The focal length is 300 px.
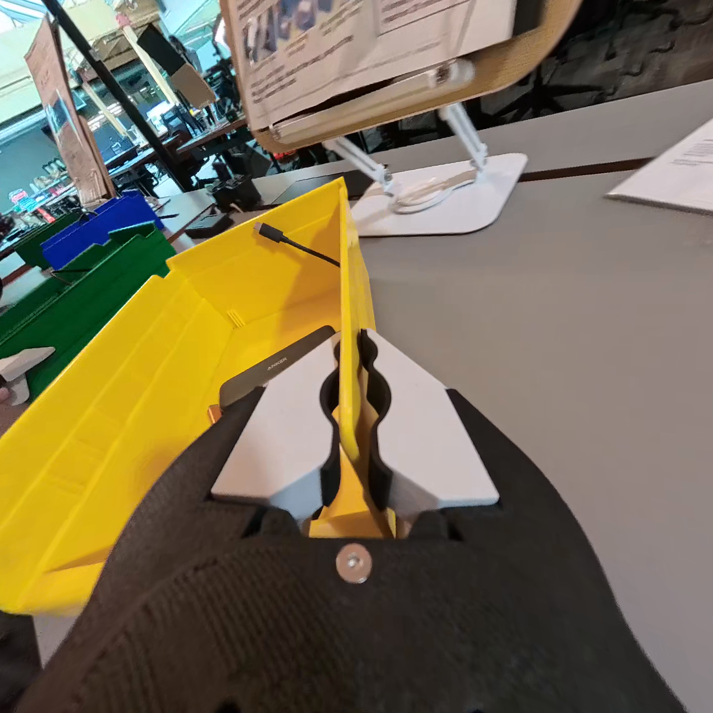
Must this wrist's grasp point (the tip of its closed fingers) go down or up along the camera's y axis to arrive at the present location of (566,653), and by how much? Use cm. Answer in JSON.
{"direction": "down", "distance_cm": 5.5}

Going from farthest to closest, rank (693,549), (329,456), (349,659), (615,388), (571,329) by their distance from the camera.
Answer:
(571,329)
(615,388)
(693,549)
(329,456)
(349,659)

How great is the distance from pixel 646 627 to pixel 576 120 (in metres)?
0.516

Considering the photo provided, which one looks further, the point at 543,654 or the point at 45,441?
the point at 45,441

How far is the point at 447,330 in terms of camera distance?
252mm

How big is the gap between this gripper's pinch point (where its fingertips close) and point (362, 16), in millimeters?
257

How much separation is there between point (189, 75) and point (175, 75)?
151 millimetres

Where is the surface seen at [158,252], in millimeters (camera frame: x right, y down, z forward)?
(-313, -164, 473)

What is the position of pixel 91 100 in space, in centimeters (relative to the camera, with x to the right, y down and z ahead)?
(-424.1, -409.8, 478.8)

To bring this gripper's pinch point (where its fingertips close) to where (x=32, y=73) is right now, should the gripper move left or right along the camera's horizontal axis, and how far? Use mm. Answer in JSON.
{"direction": "left", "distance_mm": 1053}

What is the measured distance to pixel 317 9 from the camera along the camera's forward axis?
0.249m

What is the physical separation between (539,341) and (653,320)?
0.213 ft

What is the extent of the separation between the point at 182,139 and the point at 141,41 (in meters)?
1.745

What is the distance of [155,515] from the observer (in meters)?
0.060

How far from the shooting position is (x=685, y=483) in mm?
141

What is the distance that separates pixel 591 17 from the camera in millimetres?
1448

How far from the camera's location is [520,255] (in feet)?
0.898

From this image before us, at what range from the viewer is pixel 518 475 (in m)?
0.068

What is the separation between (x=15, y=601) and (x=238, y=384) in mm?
158

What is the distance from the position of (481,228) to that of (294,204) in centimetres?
19.6

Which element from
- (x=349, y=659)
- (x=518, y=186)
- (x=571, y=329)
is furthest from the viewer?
(x=518, y=186)

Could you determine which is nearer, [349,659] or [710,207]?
[349,659]

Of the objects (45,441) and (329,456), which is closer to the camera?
(329,456)

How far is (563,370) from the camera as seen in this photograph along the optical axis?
19.5 cm

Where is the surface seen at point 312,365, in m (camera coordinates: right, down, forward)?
(-0.015, 0.003, 0.104)

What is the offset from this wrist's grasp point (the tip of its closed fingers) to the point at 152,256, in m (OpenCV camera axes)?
(-0.319, -0.143, 0.315)

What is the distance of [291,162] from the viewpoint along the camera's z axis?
358.1 cm
